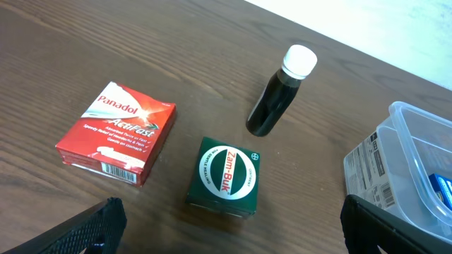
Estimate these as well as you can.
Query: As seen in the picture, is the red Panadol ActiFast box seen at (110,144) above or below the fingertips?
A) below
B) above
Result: B
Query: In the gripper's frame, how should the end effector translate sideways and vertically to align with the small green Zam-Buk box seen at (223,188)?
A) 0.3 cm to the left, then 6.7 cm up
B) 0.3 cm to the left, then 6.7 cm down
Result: B
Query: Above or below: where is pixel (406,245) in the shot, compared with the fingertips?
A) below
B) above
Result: A
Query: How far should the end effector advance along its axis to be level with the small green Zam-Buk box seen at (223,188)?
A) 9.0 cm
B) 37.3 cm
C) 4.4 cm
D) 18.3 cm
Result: A
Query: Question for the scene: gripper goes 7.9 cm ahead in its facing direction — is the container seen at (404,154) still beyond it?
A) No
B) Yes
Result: B
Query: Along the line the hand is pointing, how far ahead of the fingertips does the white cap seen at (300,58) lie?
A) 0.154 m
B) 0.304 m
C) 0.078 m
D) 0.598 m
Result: A
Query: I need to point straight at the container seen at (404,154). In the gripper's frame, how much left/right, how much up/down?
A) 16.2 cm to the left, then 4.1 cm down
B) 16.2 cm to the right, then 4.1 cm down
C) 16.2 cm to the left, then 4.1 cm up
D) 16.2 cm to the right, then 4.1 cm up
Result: B
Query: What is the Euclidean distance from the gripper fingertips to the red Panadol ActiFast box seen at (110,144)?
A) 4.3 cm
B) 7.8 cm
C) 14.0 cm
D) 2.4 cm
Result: C
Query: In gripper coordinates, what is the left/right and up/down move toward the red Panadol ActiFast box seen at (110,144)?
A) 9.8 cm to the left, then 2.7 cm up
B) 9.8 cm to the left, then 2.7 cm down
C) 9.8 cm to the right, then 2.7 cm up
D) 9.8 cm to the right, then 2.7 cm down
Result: B
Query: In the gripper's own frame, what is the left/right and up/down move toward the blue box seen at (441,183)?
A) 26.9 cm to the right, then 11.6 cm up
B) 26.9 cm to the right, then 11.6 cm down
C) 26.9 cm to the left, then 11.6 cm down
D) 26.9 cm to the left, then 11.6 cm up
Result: B
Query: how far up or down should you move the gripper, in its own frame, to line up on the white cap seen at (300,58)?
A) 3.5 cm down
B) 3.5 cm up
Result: B
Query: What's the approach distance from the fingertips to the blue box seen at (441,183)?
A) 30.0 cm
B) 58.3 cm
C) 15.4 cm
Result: C
